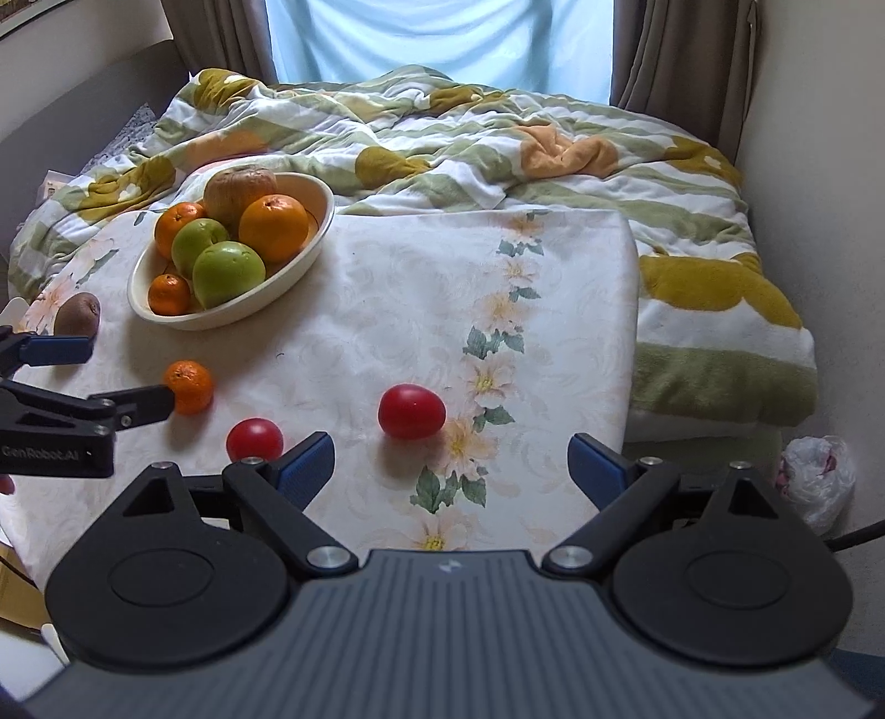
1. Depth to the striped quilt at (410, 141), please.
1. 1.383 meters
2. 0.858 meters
2
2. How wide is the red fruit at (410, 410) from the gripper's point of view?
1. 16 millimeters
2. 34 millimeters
2
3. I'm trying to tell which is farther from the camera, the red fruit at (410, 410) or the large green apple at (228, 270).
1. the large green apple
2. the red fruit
1
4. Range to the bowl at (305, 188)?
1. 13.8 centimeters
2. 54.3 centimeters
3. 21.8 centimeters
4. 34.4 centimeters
4
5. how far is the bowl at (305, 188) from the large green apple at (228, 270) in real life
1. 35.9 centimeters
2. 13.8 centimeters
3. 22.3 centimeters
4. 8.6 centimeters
2
